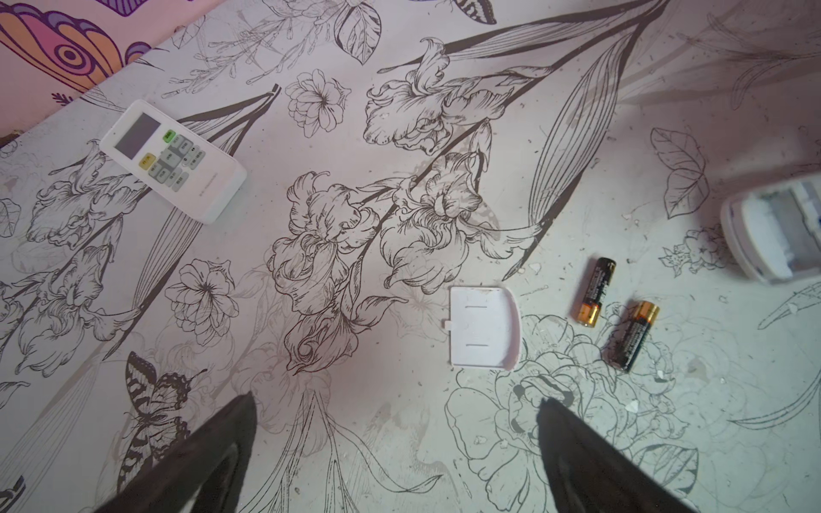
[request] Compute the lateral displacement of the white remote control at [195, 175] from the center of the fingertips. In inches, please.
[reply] It's 6.1 in to the left.
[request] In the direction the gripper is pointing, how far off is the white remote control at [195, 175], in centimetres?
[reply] 17.1 cm along the approach axis.
